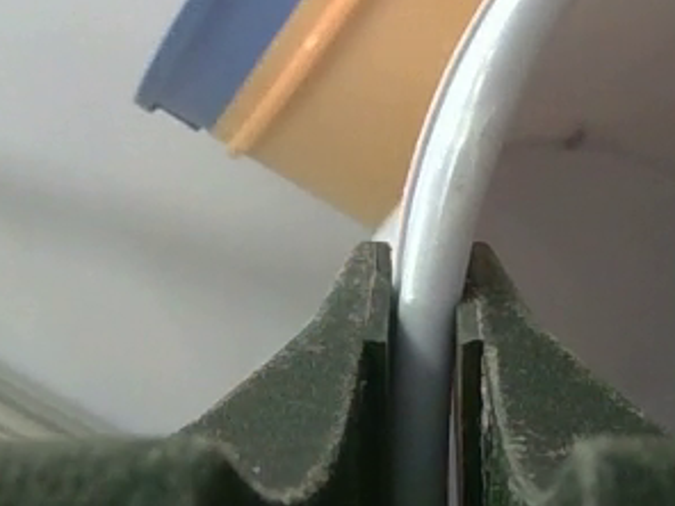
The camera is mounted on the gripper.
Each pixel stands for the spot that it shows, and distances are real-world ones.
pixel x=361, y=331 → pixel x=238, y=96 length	374 mm.
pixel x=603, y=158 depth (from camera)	201 mm.
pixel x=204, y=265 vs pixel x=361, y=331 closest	Pixel x=361, y=331.
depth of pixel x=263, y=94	458 mm.
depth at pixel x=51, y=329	842 mm.
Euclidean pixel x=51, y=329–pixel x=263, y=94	452 mm.
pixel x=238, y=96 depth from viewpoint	466 mm.
